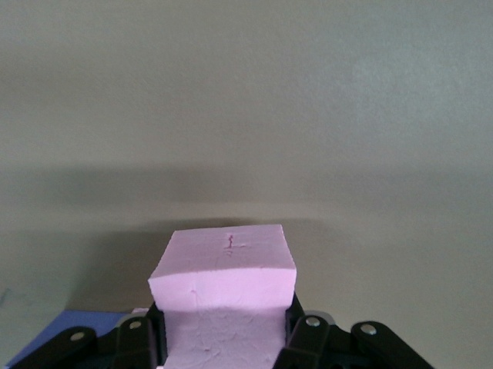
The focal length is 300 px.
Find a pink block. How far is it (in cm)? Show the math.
Pixel: (221, 282)
Endpoints: (154, 297), (292, 297)
Size in the image = 292 - 154 = 138 px
Physical size ≈ 5.9 cm
Distance = focal length · physical size / size in the image = 300 · 5.9 / 138 = 12.8 cm
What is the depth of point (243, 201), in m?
0.227
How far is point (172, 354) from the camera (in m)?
0.129
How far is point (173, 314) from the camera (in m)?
0.129
